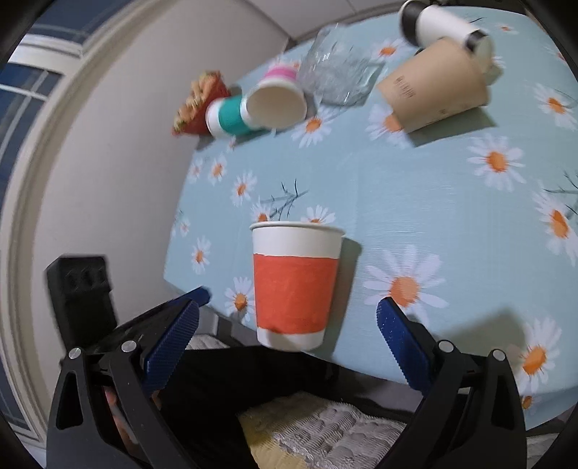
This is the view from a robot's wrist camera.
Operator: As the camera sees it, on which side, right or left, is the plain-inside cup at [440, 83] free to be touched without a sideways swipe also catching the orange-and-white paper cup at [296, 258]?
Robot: right
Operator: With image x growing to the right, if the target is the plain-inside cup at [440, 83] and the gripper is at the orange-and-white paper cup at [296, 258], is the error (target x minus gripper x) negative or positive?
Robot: positive
